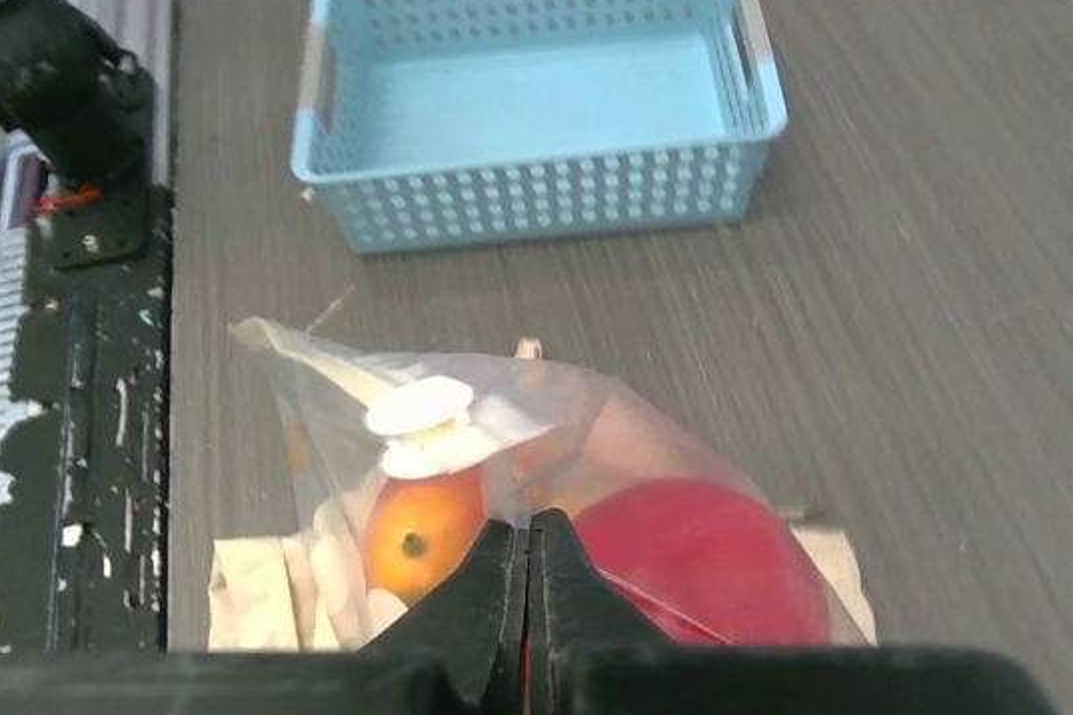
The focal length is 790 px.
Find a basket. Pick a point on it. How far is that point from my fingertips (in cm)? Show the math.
Where the fingertips would meet: pixel (529, 524), depth ≈ 14.9 cm
Basket: pixel (532, 194), depth ≈ 48.9 cm
Forward = object depth - fingertip depth = 48.9 - 14.9 = 34.0 cm
Right of the fingertips ≈ -0.3 cm
Down from the fingertips ≈ -16.5 cm
Straight-line distance = sqrt(forward^2 + right^2 + down^2) = sqrt(34.0^2 + (-0.3)^2 + (-16.5)^2) = 37.8 cm
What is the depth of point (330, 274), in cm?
53.8
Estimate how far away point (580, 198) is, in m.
0.495
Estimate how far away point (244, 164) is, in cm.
59.4
